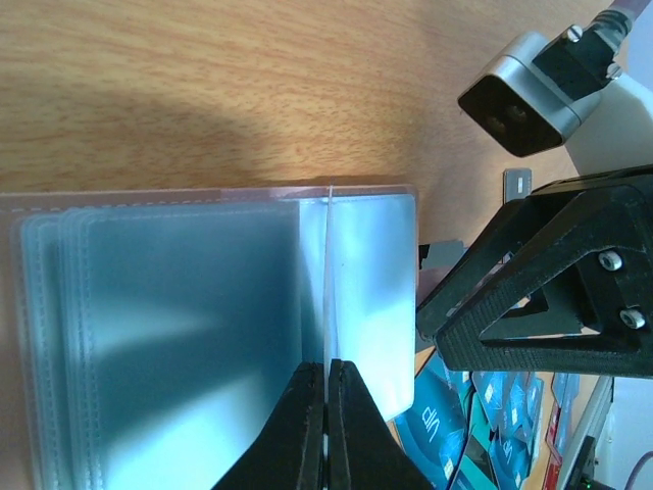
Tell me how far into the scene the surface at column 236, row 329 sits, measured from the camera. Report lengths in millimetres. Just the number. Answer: 110
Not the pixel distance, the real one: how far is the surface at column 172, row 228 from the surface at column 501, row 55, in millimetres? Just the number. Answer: 137
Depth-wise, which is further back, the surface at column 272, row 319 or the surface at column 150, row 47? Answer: surface at column 272, row 319
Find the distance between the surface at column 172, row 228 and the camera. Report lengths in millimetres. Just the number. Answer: 94
